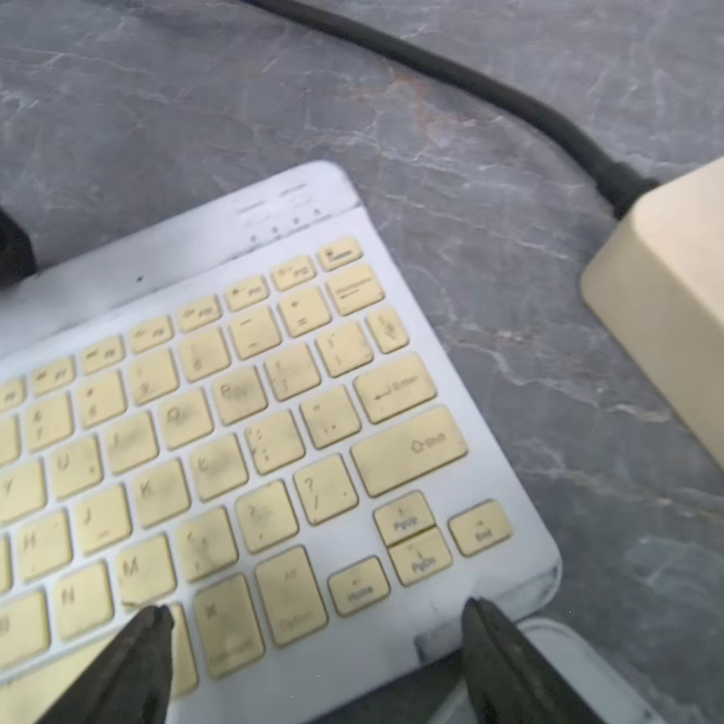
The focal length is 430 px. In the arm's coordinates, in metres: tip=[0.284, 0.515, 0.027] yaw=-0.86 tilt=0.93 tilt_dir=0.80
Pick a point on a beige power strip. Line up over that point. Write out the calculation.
Beige power strip: pixel (717, 332)
Spot straight below the gripper: (324, 622)
Gap right in the image ~ 0.092 m
Gap up in the image ~ 0.057 m
Image right, in the arm's axes = (cos(yaw), sin(yaw)) = (cos(-0.86), sin(-0.86)) = (0.652, -0.758)
Image up, in the arm's axes = (-sin(yaw), cos(yaw)) = (0.758, 0.652)
Move = gap right * image right + gap up * image up = 0.092 * (0.652, -0.758) + 0.057 * (0.758, 0.652) = (0.103, -0.033) m
Goal = tip + move = (0.284, 0.515) + (0.103, -0.033) = (0.387, 0.482) m
Length of the move = sqrt(0.103**2 + (-0.033)**2) = 0.108 m
Lined up before the move (within 0.02 m)? 0.108 >= 0.02, so no
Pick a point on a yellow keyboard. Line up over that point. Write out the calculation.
Yellow keyboard: pixel (234, 454)
Spot straight below the gripper: (324, 622)
Gap right in the image ~ -0.026 m
Gap up in the image ~ 0.039 m
Image right, in the arm's axes = (cos(yaw), sin(yaw)) = (cos(-0.86), sin(-0.86)) = (0.652, -0.758)
Image up, in the arm's axes = (-sin(yaw), cos(yaw)) = (0.758, 0.652)
Move = gap right * image right + gap up * image up = -0.026 * (0.652, -0.758) + 0.039 * (0.758, 0.652) = (0.013, 0.045) m
Goal = tip + move = (0.284, 0.515) + (0.013, 0.045) = (0.297, 0.560) m
Length of the move = sqrt(0.013**2 + 0.045**2) = 0.047 m
Lined up before the move (within 0.02 m)? 0.047 >= 0.02, so no
